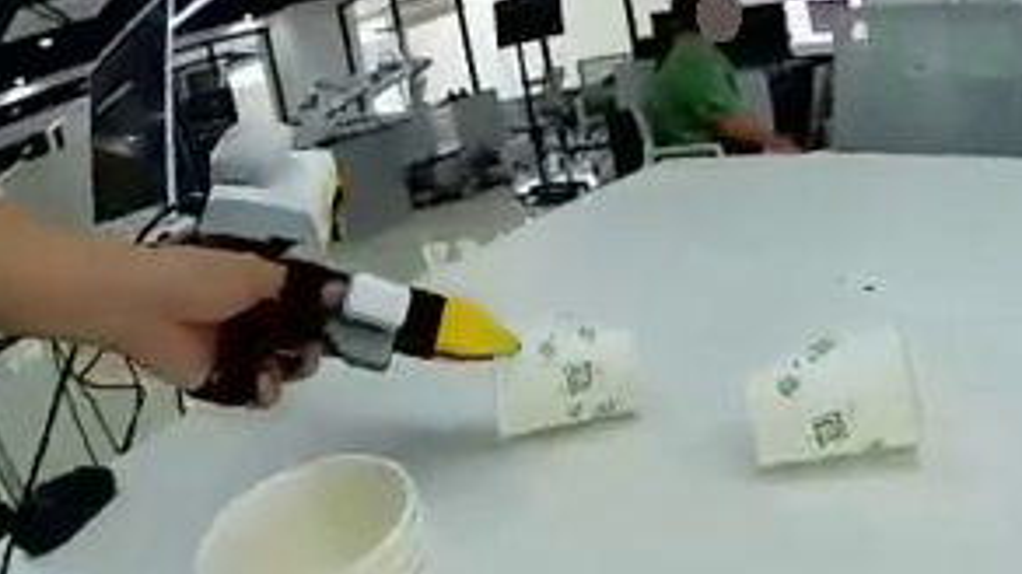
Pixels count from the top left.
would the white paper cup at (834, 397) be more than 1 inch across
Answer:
Yes.
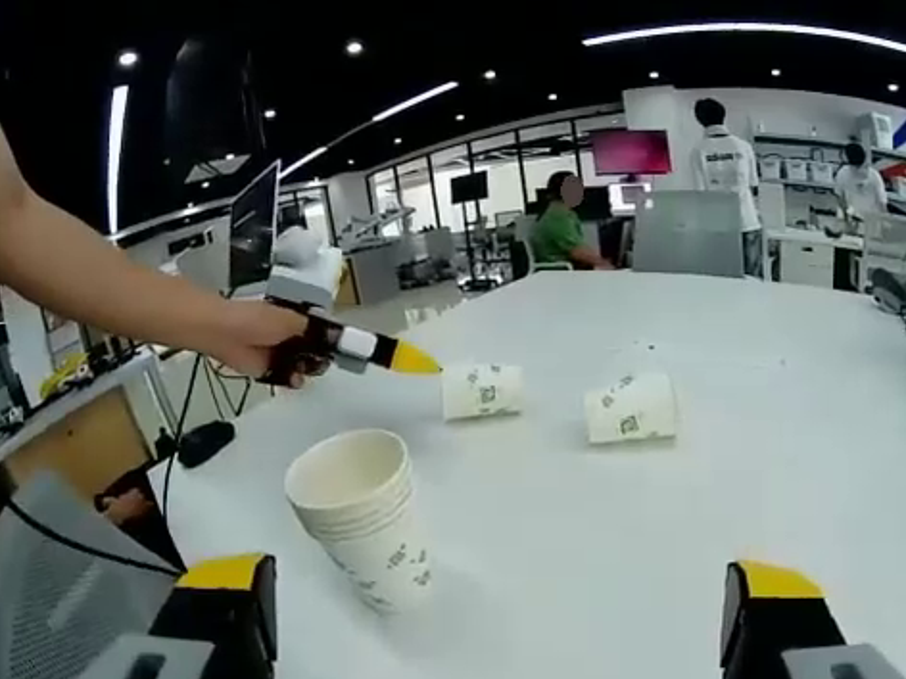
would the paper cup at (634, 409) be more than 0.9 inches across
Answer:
Yes.
